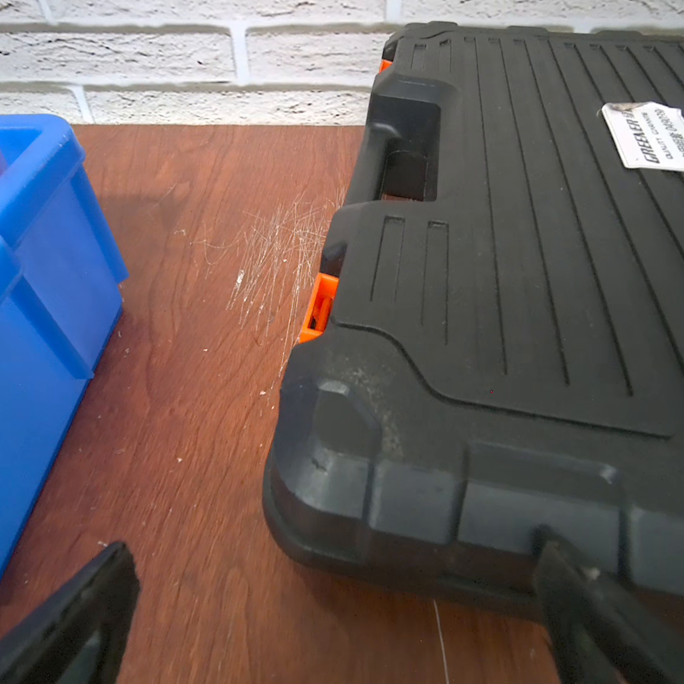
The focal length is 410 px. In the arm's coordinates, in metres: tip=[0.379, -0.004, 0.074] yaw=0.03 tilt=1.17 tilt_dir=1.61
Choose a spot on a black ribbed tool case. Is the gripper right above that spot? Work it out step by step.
Black ribbed tool case: at (629, 357)
Spot straight below the gripper: (337, 611)
Error right in the image: about 0.089 m
Error up in the image: about 0.048 m
Image right, in the arm's axes = (cos(yaw), sin(yaw)) = (cos(0.03), sin(0.03)) = (1.000, 0.030)
Image up, in the arm's axes = (-sin(yaw), cos(yaw)) = (-0.030, 1.000)
Move = error right * image right + error up * image up = 0.089 * (1.000, 0.030) + 0.048 * (-0.030, 1.000) = (0.088, 0.051) m
New position = tip + move = (0.379, -0.004) + (0.088, 0.051) = (0.467, 0.047) m
Distance to move = sqrt(0.088^2 + 0.051^2) = 0.102 m
Lined up (within 0.02 m)? 0.102 >= 0.02, so no
